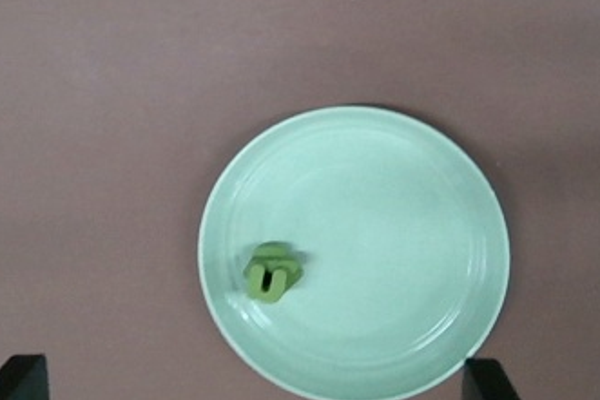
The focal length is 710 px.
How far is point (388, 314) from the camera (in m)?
0.476
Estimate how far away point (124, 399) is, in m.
0.509
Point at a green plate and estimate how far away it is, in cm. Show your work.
Location: (385, 207)
Endpoints: (200, 256), (508, 256)
Apparent span = 508 - 200 = 308 px
Physical span: about 19.8 cm
Distance from the camera = focal length * physical span / apparent span = 710 * 19.8 / 308 = 45.6 cm
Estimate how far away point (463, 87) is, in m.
0.455
